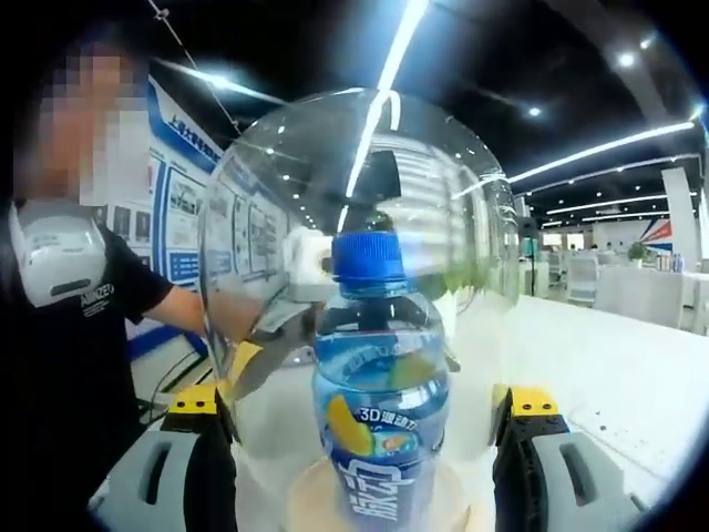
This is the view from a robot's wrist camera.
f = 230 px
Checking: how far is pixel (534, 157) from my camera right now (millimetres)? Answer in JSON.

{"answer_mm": 2787}

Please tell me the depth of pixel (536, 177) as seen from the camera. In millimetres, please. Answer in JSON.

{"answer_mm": 3346}

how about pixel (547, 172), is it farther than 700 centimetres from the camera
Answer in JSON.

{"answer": false}

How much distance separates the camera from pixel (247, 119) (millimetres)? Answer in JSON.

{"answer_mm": 2307}

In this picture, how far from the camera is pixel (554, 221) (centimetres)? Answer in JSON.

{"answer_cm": 423.6}

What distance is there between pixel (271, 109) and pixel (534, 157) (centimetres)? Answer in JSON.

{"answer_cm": 403.1}

